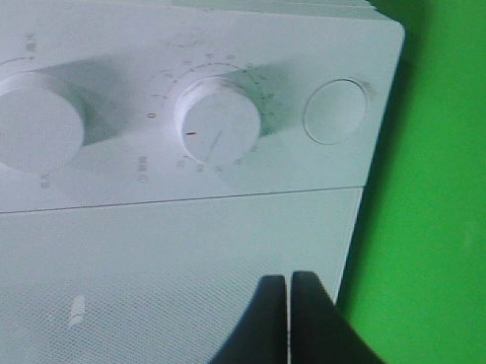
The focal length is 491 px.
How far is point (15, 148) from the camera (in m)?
0.19
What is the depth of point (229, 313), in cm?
29.4
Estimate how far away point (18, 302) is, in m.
0.25
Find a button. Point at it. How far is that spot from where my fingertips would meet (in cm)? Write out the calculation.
Where the fingertips would meet: at (278, 309), depth ~ 12.0 cm
Button: at (335, 112), depth ~ 24.4 cm
Ahead = object depth - fingertip depth = 24.4 - 12.0 = 12.4 cm
Right of the fingertips ~ 2.8 cm
Down from the fingertips ~ -6.6 cm
Distance = sqrt(ahead**2 + right**2 + down**2) = sqrt(12.4**2 + 2.8**2 + (-6.6)**2) = 14.3 cm
